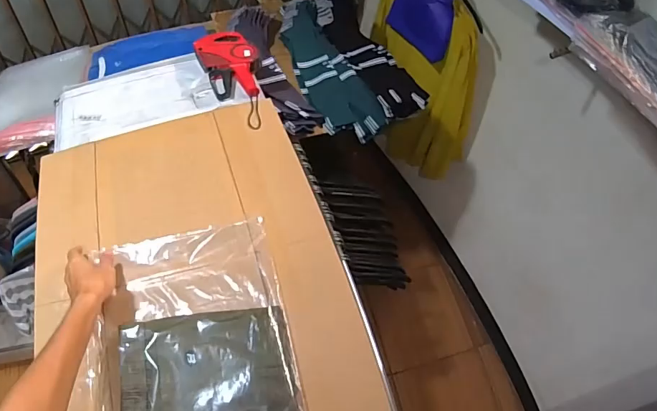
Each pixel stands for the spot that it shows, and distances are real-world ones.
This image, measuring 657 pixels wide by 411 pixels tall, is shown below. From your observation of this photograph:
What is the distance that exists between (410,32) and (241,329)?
1.179 meters

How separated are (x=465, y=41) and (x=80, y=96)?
110.0 centimetres

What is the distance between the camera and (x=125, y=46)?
1.170 m

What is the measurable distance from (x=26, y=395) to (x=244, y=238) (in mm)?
418

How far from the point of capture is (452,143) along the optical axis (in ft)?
4.919

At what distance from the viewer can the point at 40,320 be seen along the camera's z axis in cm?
56.6

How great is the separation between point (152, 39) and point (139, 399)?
108.3 cm

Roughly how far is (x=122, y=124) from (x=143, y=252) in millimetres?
347

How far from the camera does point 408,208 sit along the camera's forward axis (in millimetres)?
1925

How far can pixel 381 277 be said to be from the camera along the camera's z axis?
975mm

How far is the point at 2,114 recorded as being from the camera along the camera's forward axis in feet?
3.092

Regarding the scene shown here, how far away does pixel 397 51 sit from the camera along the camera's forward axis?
59.06 inches

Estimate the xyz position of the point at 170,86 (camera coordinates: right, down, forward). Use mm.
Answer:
(-344, -281, 937)

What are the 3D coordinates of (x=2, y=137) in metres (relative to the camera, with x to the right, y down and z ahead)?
(-0.795, -0.204, 0.878)

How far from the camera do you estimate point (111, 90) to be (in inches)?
36.23

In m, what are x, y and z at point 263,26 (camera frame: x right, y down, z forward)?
(-0.155, -0.516, 1.192)

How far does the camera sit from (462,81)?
1.346 m
